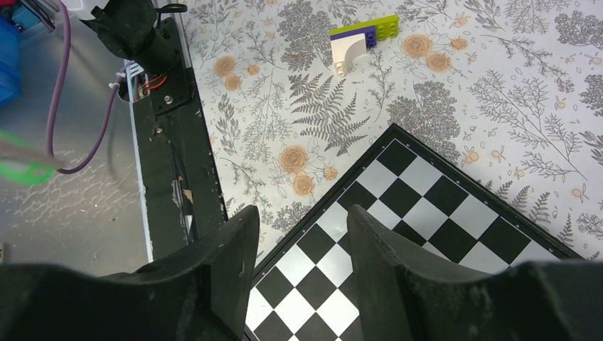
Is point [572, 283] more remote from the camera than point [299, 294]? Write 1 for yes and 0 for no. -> 0
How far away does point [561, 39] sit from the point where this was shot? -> 38.7 cm or so.
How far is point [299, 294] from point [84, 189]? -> 40.9 cm
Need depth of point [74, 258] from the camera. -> It's roughly 47.2 cm from the lens.
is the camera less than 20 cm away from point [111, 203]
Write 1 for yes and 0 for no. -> 0
